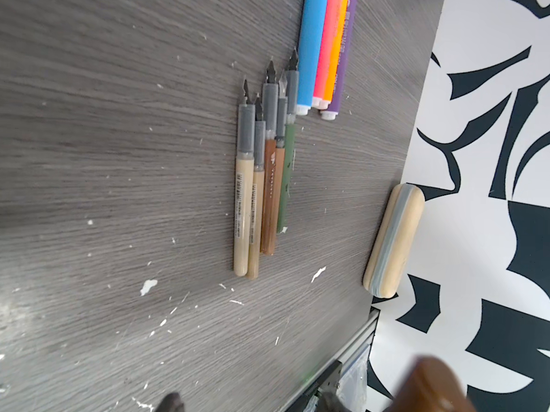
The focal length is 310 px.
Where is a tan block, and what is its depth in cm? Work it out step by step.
Location: (394, 242)
Edge pixels: (375, 296), (413, 184)
Apparent size = sqrt((413 - 375)^2 + (296 - 184)^2) = 118 px
Physical size: about 17.8 cm
Depth = focal length * physical size / apparent size = 310 * 17.8 / 118 = 46.8 cm
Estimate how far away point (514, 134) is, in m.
0.509
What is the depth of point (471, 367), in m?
0.577
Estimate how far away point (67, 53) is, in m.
0.119
